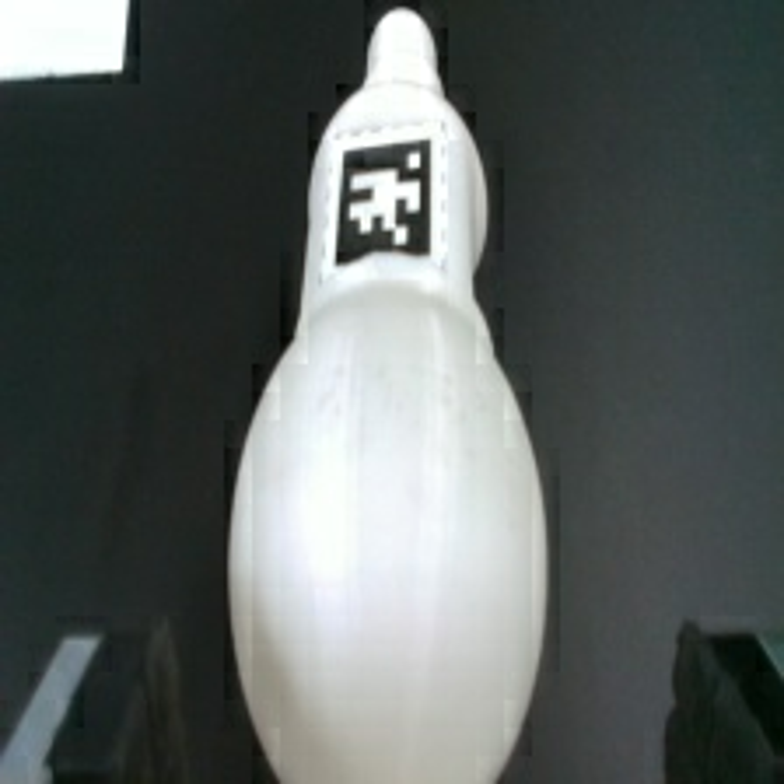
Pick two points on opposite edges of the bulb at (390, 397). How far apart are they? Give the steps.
Physical size ≈ 4.3 cm
Edge pixels: (264, 397), (512, 397)
Apparent size = 512 − 264 = 248 px
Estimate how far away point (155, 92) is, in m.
0.176
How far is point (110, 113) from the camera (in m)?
0.173
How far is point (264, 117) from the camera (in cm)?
17.5
